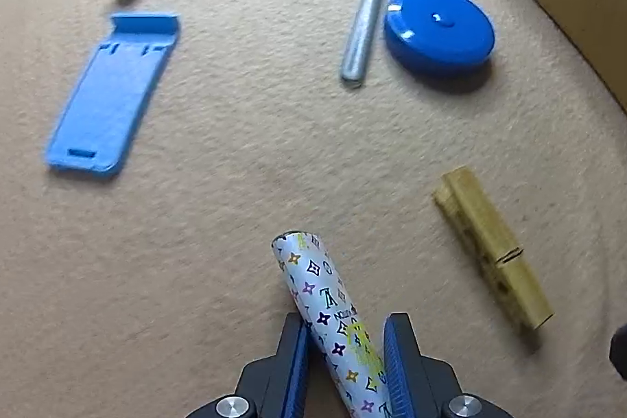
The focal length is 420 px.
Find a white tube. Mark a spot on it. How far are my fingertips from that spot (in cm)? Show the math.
Where the fingertips would meet: at (344, 328), depth ~ 13.1 cm
White tube: at (339, 346), depth ~ 10.9 cm
Ahead = object depth - fingertip depth = 10.9 - 13.1 = -2.2 cm
Right of the fingertips ~ -0.1 cm
Down from the fingertips ~ -0.1 cm
Straight-line distance = sqrt(ahead**2 + right**2 + down**2) = sqrt((-2.2)**2 + (-0.1)**2 + (-0.1)**2) = 2.2 cm
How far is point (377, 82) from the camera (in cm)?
16.3
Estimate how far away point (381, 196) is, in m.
0.15
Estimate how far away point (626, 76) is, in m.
0.16
